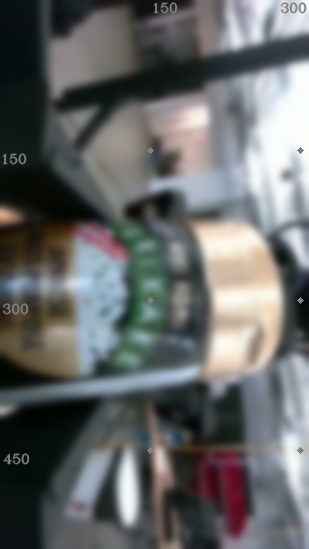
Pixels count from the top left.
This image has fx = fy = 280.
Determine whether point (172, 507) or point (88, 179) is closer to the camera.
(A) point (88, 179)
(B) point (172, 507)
(A) point (88, 179)

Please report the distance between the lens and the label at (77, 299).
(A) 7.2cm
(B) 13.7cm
(A) 7.2cm

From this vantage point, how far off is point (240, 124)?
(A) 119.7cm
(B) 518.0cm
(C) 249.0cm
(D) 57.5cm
(B) 518.0cm

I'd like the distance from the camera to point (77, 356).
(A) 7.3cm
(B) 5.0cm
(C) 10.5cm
(A) 7.3cm

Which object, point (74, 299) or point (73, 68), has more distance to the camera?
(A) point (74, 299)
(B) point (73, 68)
(B) point (73, 68)

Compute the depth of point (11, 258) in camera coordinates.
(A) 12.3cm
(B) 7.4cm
(B) 7.4cm

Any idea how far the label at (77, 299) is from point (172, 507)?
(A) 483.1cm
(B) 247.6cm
(B) 247.6cm

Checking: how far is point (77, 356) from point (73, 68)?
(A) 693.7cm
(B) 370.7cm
(B) 370.7cm

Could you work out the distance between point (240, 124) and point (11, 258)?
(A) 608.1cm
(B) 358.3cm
(A) 608.1cm

